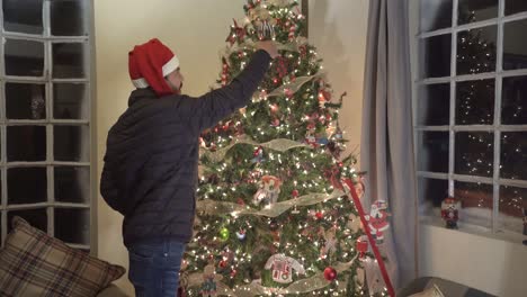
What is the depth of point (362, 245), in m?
2.299
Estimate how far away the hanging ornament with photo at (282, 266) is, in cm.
222.9
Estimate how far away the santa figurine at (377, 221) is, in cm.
228.5
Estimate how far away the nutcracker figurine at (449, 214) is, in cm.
249.2
